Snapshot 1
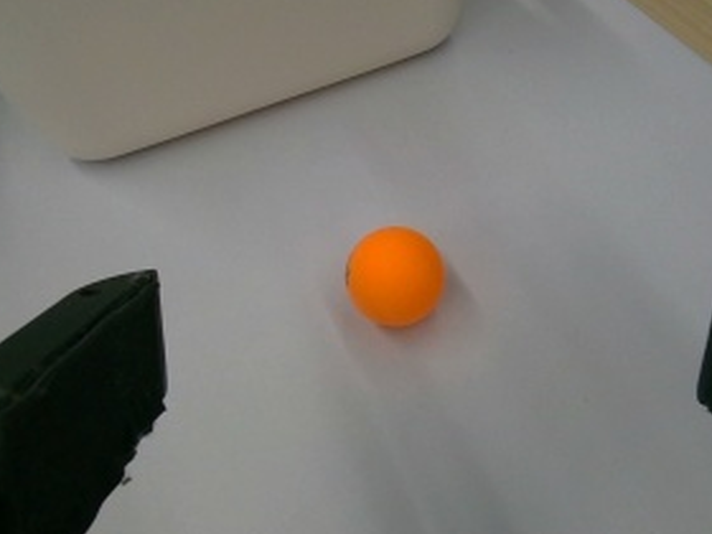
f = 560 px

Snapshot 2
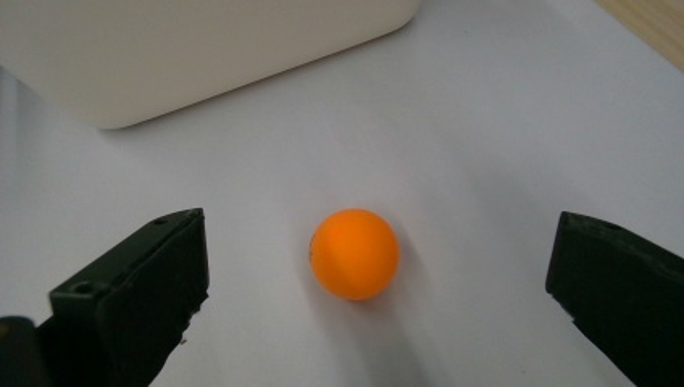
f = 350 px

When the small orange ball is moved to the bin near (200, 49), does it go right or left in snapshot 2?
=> left
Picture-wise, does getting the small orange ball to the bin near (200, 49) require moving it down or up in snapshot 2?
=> up
